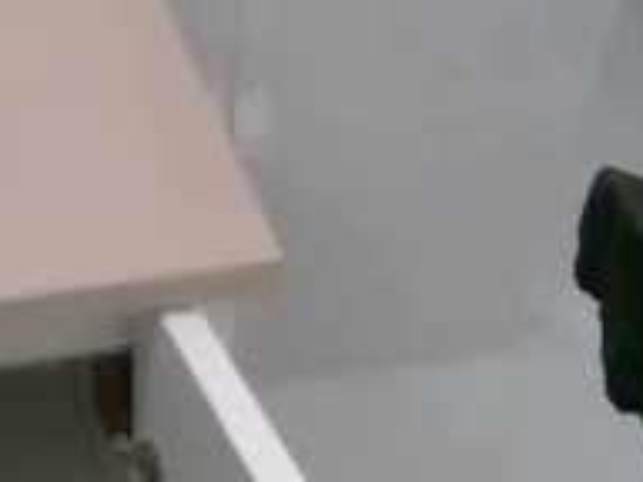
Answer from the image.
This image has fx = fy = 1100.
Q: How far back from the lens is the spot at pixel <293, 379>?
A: Depth: 136.8 cm.
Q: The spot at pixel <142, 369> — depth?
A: It's 45.6 cm away.
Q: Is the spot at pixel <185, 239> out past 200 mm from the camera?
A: yes
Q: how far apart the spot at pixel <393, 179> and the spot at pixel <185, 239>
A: roughly 86.7 cm
